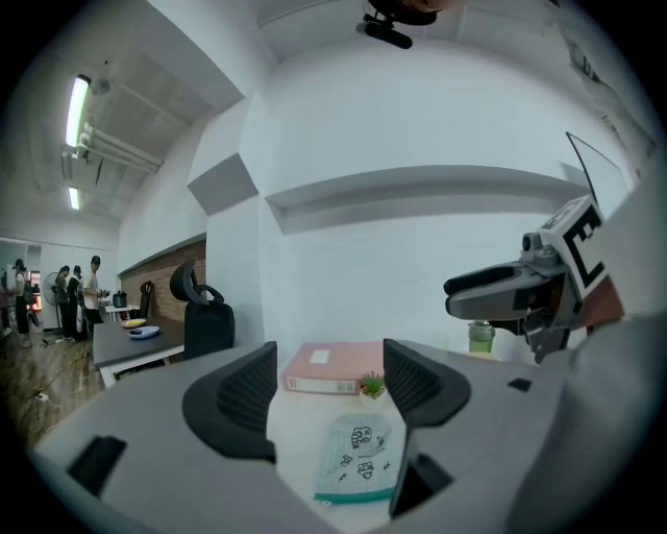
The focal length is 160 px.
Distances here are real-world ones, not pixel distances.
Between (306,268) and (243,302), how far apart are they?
34.0cm

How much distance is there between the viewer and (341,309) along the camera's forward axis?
0.720 metres

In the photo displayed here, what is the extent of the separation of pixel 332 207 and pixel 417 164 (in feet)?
1.397

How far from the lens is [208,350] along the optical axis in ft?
1.496

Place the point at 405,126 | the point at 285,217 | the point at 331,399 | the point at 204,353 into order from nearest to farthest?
the point at 331,399 < the point at 204,353 < the point at 405,126 < the point at 285,217

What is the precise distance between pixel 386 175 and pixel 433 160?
0.659ft

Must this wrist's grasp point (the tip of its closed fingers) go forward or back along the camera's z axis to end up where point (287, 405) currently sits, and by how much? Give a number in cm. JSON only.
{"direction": "forward", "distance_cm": 21.9}

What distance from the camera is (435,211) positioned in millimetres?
633

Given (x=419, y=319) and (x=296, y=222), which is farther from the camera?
(x=296, y=222)

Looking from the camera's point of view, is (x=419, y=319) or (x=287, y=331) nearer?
(x=419, y=319)

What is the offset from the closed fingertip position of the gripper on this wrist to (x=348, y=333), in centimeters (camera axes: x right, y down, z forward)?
(6.5, 26.3, 59.4)

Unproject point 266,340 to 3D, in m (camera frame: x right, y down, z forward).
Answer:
(-0.283, 0.316, 0.601)

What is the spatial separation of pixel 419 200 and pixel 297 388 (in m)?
0.878

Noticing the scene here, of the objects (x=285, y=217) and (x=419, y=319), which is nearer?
(x=419, y=319)

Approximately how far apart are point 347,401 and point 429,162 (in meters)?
0.850

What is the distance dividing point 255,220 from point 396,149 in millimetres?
670

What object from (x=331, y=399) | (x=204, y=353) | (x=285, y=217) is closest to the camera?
(x=331, y=399)

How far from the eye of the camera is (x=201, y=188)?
2.068ft

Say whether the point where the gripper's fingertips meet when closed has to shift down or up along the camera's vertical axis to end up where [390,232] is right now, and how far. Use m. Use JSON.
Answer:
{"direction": "up", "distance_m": 0.209}

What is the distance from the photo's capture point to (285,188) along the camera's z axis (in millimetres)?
647

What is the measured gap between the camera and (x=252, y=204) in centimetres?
66.1

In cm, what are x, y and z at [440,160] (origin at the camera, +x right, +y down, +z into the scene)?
(42.2, -41.8, 47.9)

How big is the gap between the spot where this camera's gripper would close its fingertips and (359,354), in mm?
472

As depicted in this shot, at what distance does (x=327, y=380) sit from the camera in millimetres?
373

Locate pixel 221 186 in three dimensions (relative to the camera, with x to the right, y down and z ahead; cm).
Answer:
(-54.3, -39.0, 62.4)

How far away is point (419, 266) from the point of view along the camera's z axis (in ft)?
2.107

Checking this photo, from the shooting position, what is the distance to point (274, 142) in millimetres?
686
